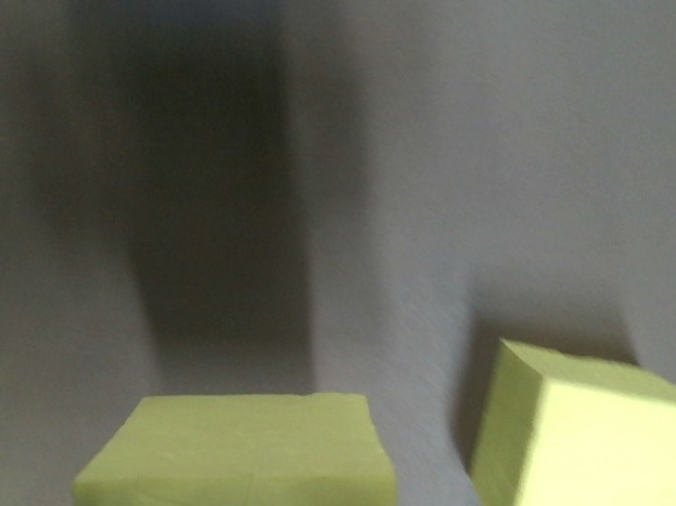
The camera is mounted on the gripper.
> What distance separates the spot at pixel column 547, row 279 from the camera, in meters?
0.24
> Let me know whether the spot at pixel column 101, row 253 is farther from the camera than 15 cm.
Yes
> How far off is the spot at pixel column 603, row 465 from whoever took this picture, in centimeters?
19
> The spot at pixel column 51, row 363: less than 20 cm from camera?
No
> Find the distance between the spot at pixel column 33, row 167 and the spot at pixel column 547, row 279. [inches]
9
